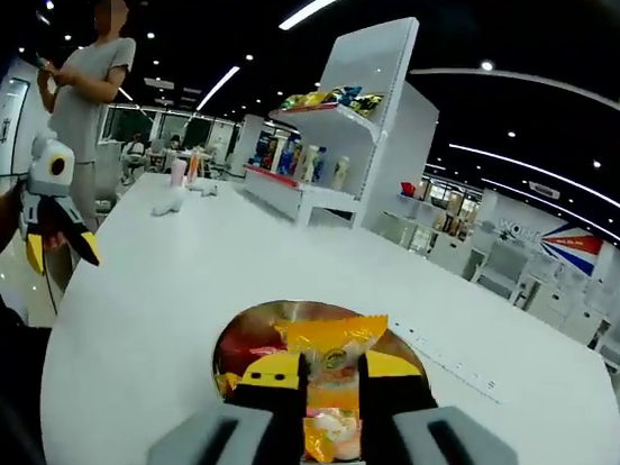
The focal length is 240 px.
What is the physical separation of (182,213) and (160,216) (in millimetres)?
93

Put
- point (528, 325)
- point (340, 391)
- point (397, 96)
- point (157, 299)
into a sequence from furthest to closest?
1. point (397, 96)
2. point (528, 325)
3. point (157, 299)
4. point (340, 391)

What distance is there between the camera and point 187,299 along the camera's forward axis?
346 millimetres

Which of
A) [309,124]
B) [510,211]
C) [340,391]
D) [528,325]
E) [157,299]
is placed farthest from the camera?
[510,211]

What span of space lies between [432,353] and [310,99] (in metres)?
1.25

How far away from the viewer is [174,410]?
6.26 inches

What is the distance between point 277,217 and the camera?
1032 millimetres

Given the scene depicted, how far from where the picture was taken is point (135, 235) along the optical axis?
49.4 cm

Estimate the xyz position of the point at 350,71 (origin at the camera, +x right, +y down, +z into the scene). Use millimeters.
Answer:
(231, -1022, 1232)

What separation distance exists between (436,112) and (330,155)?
9.803ft

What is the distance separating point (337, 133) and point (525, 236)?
7729 millimetres

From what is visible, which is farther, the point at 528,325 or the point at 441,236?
the point at 441,236

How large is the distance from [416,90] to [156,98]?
22.449 ft

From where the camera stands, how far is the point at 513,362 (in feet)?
1.01

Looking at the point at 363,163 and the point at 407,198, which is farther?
the point at 407,198

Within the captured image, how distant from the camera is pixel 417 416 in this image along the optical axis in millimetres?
47

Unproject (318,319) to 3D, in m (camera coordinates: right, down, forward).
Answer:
(0.009, 0.104, 0.270)

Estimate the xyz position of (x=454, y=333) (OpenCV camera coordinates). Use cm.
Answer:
(31.2, 22.2, 41.5)

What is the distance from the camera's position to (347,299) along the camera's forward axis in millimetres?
487

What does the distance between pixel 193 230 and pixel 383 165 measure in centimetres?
254.2

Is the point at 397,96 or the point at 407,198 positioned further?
the point at 407,198

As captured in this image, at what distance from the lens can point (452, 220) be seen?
2.14 m

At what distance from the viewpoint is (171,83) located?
4728 mm
